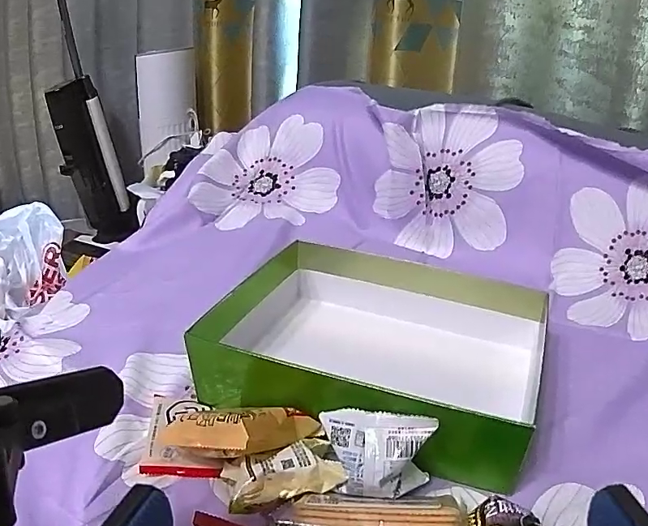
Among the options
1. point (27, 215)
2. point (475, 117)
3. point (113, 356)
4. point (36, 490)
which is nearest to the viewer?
point (36, 490)

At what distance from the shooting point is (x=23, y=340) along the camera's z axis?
48.2 centimetres

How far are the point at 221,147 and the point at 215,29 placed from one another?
638 mm

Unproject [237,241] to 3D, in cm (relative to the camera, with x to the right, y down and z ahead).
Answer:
(-12.0, -3.2, 68.6)

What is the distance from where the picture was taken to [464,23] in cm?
102.5

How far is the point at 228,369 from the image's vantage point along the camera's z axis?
369 millimetres

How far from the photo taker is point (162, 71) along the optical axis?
1.189 metres

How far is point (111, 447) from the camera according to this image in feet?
1.155

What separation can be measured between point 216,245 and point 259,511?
44.0 cm

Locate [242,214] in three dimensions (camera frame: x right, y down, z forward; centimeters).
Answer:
(-12.6, -7.6, 75.9)

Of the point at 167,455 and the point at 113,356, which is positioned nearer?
the point at 167,455

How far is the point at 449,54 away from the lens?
1073mm

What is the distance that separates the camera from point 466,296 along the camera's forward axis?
18.75 inches

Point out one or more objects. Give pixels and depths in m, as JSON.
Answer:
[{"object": "upright vacuum", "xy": [85, 143], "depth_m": 1.362}, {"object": "long biscuit pack", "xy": [374, 513], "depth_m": 0.263}, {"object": "white packet", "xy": [374, 446], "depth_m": 0.288}, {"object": "white plastic bag", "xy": [10, 263], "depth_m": 0.809}]

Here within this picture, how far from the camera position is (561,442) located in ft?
1.150

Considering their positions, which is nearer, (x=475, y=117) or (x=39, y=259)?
(x=475, y=117)

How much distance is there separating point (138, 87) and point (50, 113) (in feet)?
0.976

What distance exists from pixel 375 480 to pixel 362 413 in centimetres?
4.2
